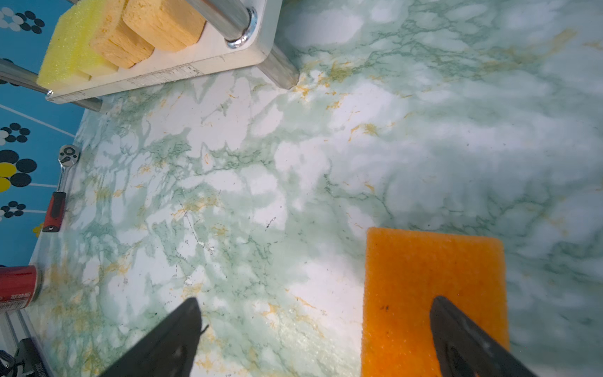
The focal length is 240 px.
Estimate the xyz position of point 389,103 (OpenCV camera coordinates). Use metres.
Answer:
(0.066, -0.059, 0.170)

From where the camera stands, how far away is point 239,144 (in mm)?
247

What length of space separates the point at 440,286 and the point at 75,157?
61.8 centimetres

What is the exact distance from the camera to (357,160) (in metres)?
0.176

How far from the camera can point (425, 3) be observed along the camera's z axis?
0.167m

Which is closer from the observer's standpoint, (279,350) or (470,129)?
(470,129)

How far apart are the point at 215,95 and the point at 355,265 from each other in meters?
0.242

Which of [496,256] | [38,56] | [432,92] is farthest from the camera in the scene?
[38,56]

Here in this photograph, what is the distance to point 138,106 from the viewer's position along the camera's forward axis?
39.0 centimetres

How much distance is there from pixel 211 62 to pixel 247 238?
143 millimetres

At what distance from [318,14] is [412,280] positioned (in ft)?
0.755

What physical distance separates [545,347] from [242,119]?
0.268 m

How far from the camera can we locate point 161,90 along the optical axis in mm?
359

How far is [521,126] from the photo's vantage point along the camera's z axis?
0.127m

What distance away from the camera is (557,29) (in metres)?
0.124

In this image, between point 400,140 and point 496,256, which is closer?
point 496,256

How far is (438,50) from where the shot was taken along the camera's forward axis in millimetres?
157

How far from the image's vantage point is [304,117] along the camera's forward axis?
209 millimetres

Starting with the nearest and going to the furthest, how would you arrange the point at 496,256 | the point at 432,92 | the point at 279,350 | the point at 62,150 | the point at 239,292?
the point at 496,256
the point at 432,92
the point at 279,350
the point at 239,292
the point at 62,150

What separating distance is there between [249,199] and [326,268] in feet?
0.314

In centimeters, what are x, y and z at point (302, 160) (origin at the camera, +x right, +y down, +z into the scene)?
(0.2, -2.3, 20.1)

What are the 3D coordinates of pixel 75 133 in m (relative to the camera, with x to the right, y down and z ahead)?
(-0.518, -0.120, 0.566)

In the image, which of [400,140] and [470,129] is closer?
[470,129]
